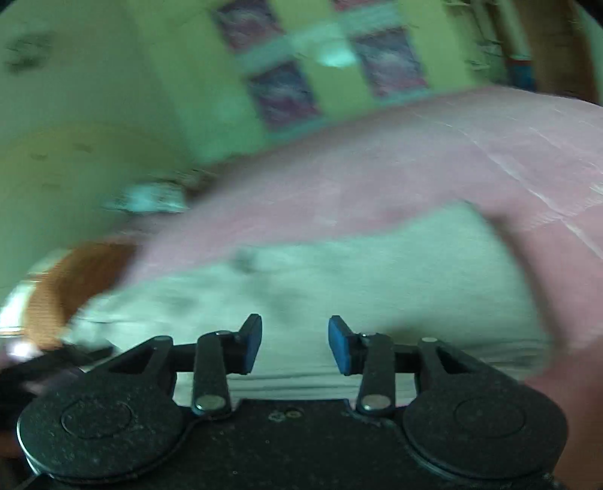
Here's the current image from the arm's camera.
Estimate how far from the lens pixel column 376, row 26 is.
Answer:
127.7 cm
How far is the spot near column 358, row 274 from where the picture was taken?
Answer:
27.5 cm
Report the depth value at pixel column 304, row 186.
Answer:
59.2 cm
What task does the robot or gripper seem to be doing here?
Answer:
It seems to be folding or handling a piece of cloth.
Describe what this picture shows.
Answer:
A black gripper with blue-tipped fingers is in front of a pale, folded-looking cloth on a pink surface, with a blurry room and a greenish wall behind.
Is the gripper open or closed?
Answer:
The gripper is open, with a gap between its fingers.
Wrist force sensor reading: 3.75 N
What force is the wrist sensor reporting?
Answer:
3.75 N
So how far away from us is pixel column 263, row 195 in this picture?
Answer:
66.5 cm
